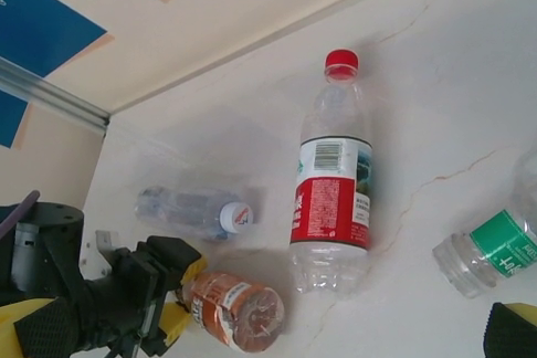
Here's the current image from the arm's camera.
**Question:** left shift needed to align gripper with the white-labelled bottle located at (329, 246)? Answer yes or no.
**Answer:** no

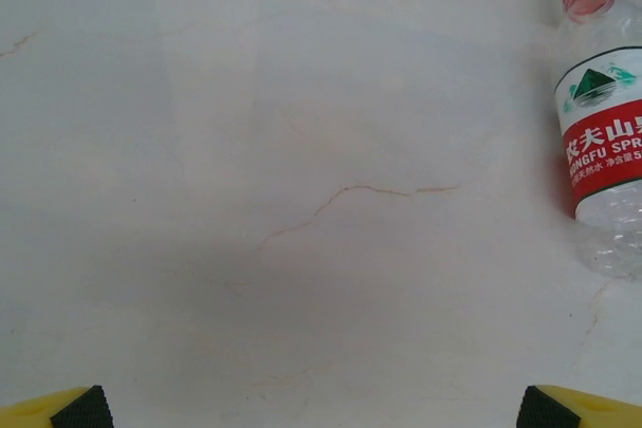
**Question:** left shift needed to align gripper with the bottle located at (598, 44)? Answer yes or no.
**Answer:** no

